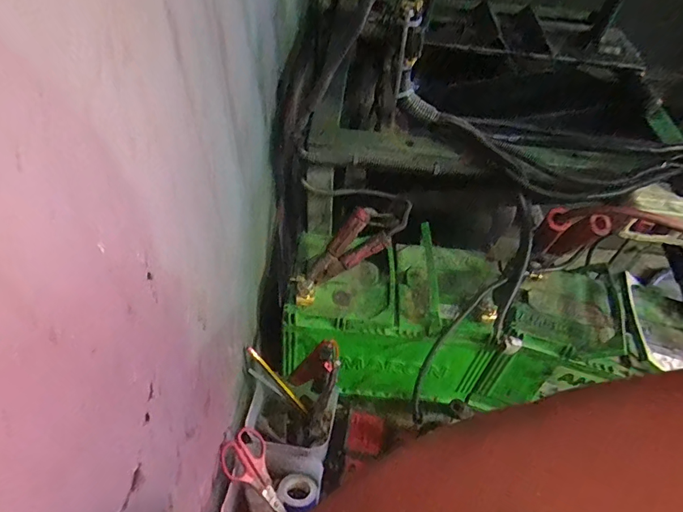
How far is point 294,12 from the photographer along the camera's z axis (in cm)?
80.4

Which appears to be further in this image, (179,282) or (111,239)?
(179,282)

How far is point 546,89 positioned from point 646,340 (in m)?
0.464

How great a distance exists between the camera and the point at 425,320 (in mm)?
590

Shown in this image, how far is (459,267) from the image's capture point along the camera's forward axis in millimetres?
675

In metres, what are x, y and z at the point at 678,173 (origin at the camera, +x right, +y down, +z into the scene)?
(0.421, -0.104, 0.552)

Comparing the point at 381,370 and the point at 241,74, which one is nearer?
the point at 241,74

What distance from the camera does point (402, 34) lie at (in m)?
0.519

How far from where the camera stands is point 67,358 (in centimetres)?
20.4

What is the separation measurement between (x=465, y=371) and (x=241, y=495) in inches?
14.39

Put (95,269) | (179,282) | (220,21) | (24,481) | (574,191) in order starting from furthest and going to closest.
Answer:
1. (574,191)
2. (220,21)
3. (179,282)
4. (95,269)
5. (24,481)

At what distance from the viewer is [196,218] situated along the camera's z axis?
1.146 ft

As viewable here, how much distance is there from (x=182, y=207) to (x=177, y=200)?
0.43 inches

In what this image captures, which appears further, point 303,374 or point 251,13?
point 303,374

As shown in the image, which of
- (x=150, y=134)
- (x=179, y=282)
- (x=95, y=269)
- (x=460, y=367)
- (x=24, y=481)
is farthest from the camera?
(x=460, y=367)

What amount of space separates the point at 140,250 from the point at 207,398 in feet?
0.718

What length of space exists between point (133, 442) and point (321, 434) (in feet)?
1.117

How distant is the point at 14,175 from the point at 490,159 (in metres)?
0.513

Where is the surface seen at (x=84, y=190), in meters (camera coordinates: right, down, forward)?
(-0.117, -0.030, 0.201)

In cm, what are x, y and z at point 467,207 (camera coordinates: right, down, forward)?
(20.7, -8.0, 72.7)

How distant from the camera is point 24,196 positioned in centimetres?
16.7

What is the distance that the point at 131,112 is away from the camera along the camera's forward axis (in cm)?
23.4

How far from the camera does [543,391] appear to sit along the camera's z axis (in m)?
0.661
